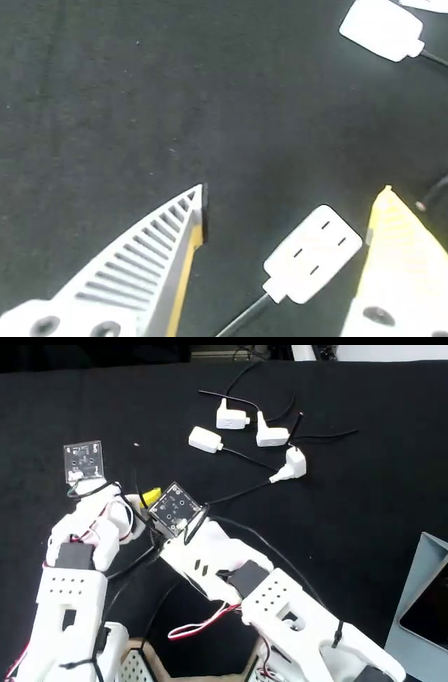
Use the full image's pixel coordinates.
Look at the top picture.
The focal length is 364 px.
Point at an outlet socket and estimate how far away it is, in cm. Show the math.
Location: (314, 253)
Endpoints: (270, 296), (345, 222)
Apparent size = √((345 - 270)² + (296 - 222)²) = 105 px
Actual size ≈ 6.7 cm
Distance from the camera = focal length × actual size / apparent size = 364 × 6.7 / 105 = 23.2 cm
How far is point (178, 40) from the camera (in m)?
0.291
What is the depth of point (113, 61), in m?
0.276
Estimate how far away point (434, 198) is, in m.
0.246
